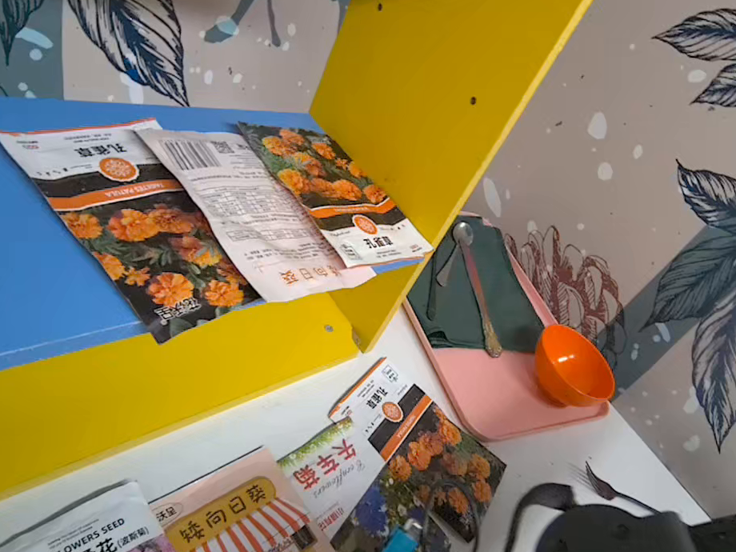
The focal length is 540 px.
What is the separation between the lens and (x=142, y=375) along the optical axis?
1.480 feet

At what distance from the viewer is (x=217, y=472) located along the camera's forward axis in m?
0.427

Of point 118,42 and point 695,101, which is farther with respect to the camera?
point 695,101

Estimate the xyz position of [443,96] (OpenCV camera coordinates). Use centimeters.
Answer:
(6.6, -14.0, 46.8)

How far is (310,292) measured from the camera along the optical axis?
0.384 meters

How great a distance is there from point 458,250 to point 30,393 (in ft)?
1.873

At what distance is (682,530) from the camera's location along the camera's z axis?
21.1 centimetres

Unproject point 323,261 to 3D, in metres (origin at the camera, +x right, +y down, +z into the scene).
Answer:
(-0.033, -0.009, 0.427)

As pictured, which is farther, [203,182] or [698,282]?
[698,282]

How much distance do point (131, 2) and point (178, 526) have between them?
0.478 metres

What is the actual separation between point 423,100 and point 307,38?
0.322m

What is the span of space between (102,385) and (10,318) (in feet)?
0.516

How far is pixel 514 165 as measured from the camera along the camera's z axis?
88.9cm

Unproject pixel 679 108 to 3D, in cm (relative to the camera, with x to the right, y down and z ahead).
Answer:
(41.2, -20.5, 69.7)

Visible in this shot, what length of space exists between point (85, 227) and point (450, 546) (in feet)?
1.216

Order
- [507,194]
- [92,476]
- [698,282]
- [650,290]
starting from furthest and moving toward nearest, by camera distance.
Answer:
[507,194] → [650,290] → [698,282] → [92,476]

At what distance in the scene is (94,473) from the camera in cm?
39.5

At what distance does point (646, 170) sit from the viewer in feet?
2.417

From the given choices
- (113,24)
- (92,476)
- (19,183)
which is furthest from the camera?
(113,24)

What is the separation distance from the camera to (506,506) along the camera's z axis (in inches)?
20.62

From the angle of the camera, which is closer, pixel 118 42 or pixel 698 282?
pixel 118 42

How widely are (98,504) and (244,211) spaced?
0.704 ft

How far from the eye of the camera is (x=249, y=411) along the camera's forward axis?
48.1 cm
